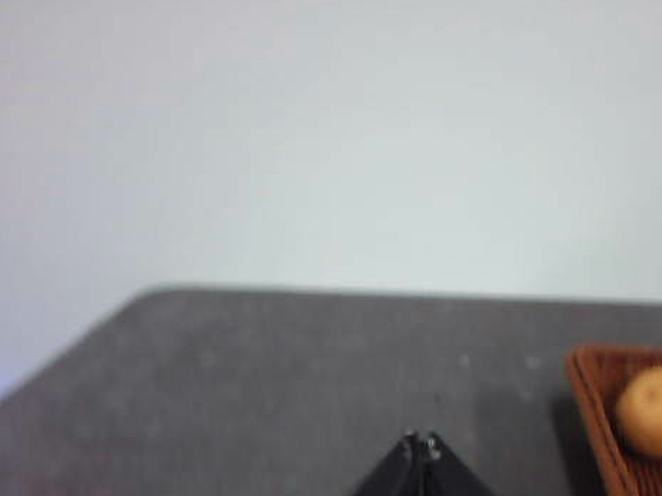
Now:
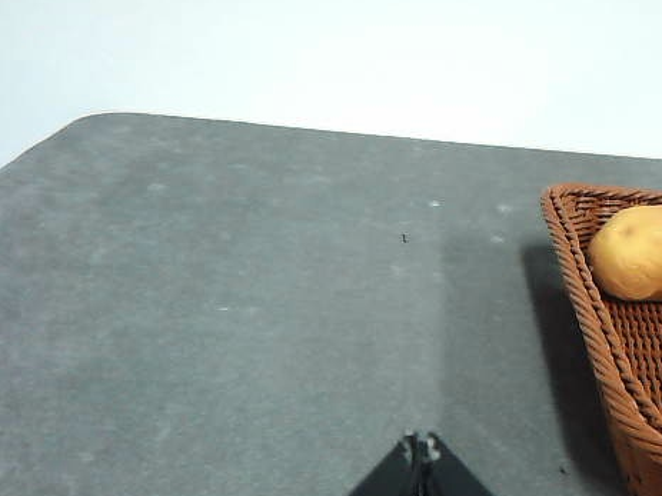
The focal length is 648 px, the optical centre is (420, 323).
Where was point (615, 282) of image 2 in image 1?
[641, 442]
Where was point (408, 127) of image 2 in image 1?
[439, 287]
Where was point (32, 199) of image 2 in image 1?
[96, 375]
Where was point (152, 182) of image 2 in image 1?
[204, 353]
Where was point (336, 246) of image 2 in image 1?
[372, 410]
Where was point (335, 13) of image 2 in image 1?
[370, 193]
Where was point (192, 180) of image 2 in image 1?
[240, 349]
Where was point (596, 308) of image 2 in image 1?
[622, 477]
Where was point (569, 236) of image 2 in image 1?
[593, 398]
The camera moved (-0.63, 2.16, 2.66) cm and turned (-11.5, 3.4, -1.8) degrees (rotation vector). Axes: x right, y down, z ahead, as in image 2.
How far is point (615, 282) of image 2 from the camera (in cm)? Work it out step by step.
Match in image 1: (641, 442)
Lens distortion: small
Without the rotation = (641, 442) rotated by (11.5, -3.4, 1.8) degrees = (594, 316)
Parallax in y = 316 - 282 = 34 px
Pixels from centre = 316 - 323 = -7 px
Depth = (focal length * move down - pixels from centre * move ahead) / parallax = (648 * 2.16 - (-7) * 2.66) / 34 = (1399.68 - (-18.62)) / 34 = 1418.3 / 34 = 41.7 cm
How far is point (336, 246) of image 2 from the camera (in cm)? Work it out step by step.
Match in image 1: (372, 410)
Lens distortion: small
Without the rotation = (372, 410) rotated by (11.5, -3.4, 1.8) degrees = (333, 277)
Parallax in y = 277 - 246 = 31 px
Pixels from centre = 277 - 323 = -46 px
Depth = (focal length * move down - pixels from centre * move ahead) / parallax = (648 * 2.16 - (-46) * 2.66) / 31 = (1399.68 - (-122.36)) / 31 = 1522.04 / 31 = 49.1 cm
